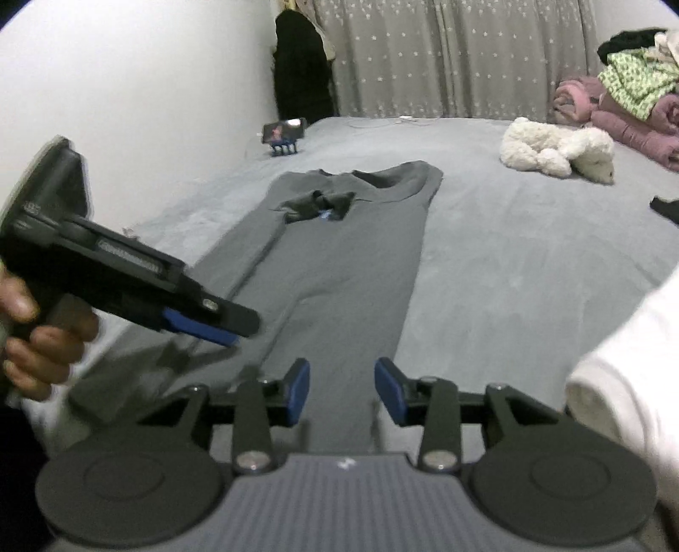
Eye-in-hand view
<question>Camera-wise, the spot at pixel (254, 260) or the spot at pixel (596, 351), which is closer?</question>
<answer>the spot at pixel (596, 351)</answer>
<question>Camera distance of the spot at pixel (105, 411)? Round it.</question>
<answer>about 19 cm</answer>
<question>Relative to the spot at pixel (185, 382), how far back does the spot at pixel (563, 91) sit? Round it.</question>
<answer>about 132 cm</answer>
<question>Tell me whether the spot at pixel (406, 33) is closer to the camera than the spot at pixel (450, 314).</question>
<answer>no</answer>
<question>What's the length of the vector from the spot at pixel (254, 260) to the spot at pixel (563, 91)? Round it.</question>
<answer>about 253 cm</answer>
<question>Work out how far the spot at pixel (185, 382) is from the spot at pixel (596, 351). Round it.</question>
<answer>about 28 cm</answer>
